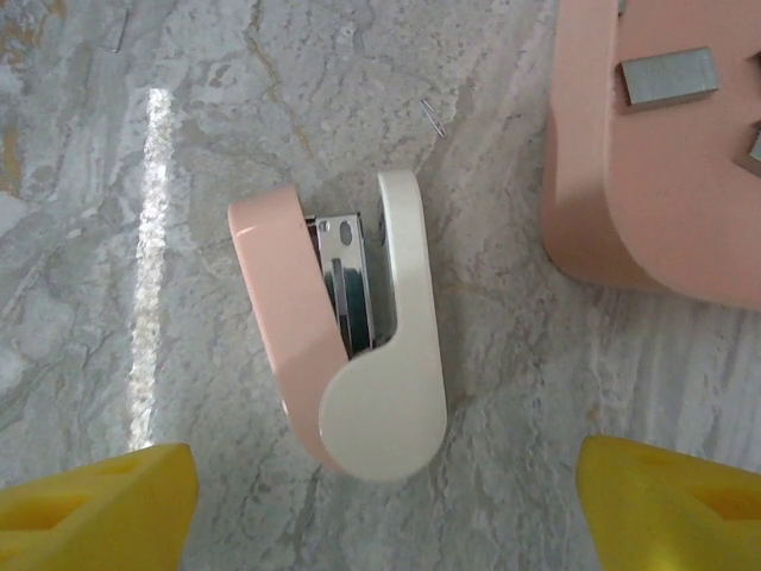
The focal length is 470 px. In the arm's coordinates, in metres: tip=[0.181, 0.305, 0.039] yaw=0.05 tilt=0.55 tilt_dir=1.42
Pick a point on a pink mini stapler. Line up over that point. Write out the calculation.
Pink mini stapler: at (363, 391)
Going straight down, the gripper lands at: (387, 461)
Gap right in the image ≈ -0.005 m
Gap up in the image ≈ 0.013 m
Image right, in the arm's axes = (cos(yaw), sin(yaw)) = (cos(0.05), sin(0.05)) = (0.999, 0.050)
Image up, in the arm's axes = (-sin(yaw), cos(yaw)) = (-0.050, 0.999)
Move = gap right * image right + gap up * image up = -0.005 * (0.999, 0.050) + 0.013 * (-0.050, 0.999) = (-0.006, 0.013) m
New position = tip + move = (0.181, 0.305) + (-0.006, 0.013) = (0.175, 0.318) m
Length of the move = sqrt((-0.006)^2 + 0.013^2) = 0.014 m
Lined up to begin with (within 0.02 m)? 0.014 < 0.02, so yes
